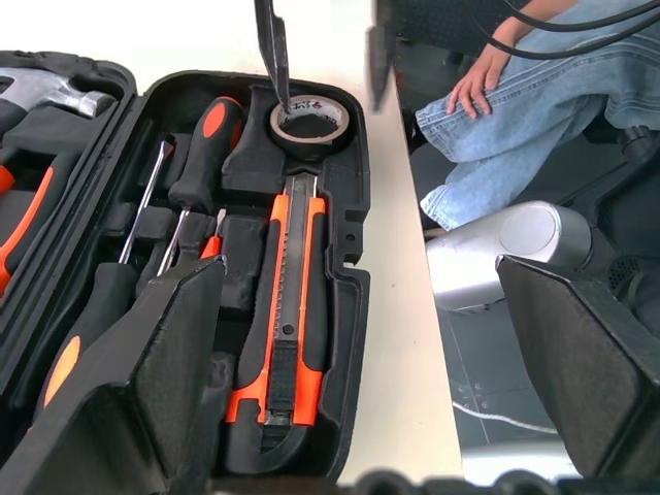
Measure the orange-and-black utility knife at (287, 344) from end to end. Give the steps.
Actual span ≈ 13.6 cm
Edges: (258, 473), (320, 198)
Span in pixels = sqrt((320 - 258)^2 + (473 - 198)^2) = 282 px
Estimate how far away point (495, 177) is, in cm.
79.4
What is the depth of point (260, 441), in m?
0.160
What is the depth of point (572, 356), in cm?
7.2
